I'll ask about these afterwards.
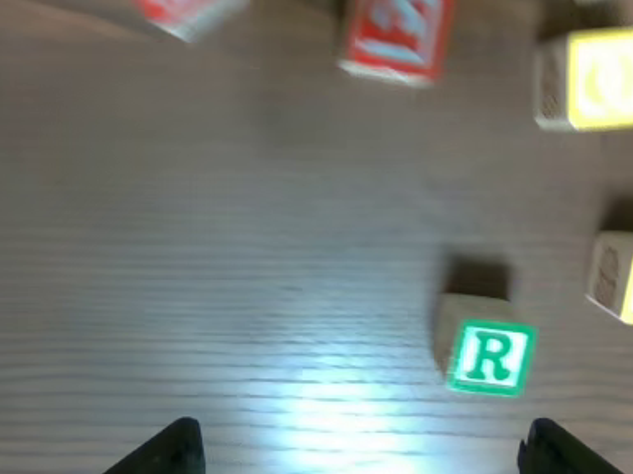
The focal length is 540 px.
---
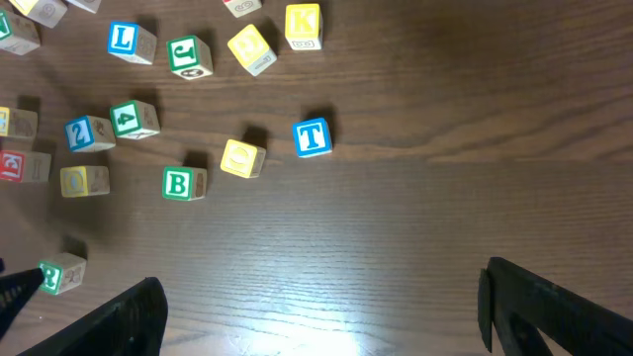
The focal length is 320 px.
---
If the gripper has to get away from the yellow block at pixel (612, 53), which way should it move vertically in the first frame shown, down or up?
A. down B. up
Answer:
A
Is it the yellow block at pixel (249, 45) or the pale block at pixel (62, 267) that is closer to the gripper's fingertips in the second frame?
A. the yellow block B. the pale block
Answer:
A
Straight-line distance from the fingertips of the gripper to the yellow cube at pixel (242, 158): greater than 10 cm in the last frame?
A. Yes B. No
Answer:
A
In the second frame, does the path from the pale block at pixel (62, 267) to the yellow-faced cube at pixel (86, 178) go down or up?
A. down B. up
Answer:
B
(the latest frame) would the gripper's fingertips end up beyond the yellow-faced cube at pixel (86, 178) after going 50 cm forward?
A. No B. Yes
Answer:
B
